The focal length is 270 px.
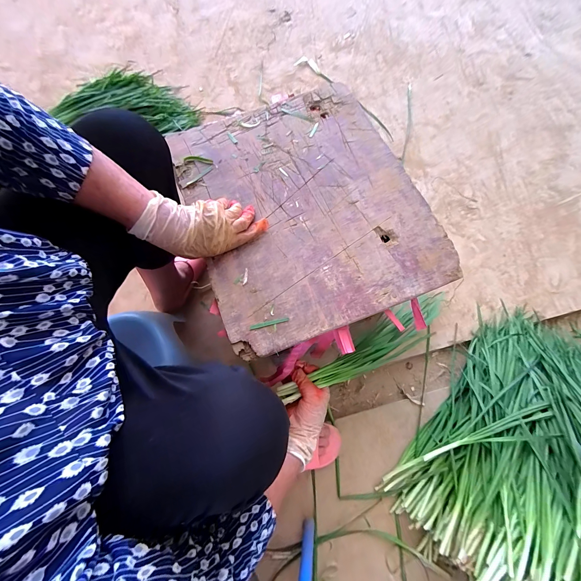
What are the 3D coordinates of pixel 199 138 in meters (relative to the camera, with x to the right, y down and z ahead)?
(-0.186, -0.312, 0.552)

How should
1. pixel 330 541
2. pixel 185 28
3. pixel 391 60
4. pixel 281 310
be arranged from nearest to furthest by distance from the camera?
pixel 281 310
pixel 330 541
pixel 391 60
pixel 185 28

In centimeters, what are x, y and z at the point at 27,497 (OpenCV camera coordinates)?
(-15.9, 12.5, 16.3)

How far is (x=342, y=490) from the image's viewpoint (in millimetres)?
593

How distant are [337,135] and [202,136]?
273 mm

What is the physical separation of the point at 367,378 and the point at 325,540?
0.343m

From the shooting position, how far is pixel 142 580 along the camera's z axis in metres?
0.211

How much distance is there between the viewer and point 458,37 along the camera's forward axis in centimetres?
104.1

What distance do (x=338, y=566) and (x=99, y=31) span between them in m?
2.106

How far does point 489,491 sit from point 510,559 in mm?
86

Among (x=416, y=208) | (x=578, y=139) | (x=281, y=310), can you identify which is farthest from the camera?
(x=578, y=139)

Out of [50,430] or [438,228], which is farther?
[438,228]

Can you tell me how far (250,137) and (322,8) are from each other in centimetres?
107.5

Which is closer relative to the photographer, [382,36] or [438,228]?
[438,228]

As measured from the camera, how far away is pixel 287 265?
44.8 centimetres

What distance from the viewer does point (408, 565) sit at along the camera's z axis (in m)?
0.546

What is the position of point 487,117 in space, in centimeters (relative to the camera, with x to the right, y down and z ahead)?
(66.3, -58.2, 91.1)

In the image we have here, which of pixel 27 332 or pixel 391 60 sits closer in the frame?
pixel 27 332

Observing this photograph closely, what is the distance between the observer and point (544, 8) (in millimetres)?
1070

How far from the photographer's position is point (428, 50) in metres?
1.027

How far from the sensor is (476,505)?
1.593ft

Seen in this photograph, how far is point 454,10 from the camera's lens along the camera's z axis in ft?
3.554

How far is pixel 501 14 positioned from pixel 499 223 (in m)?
0.958
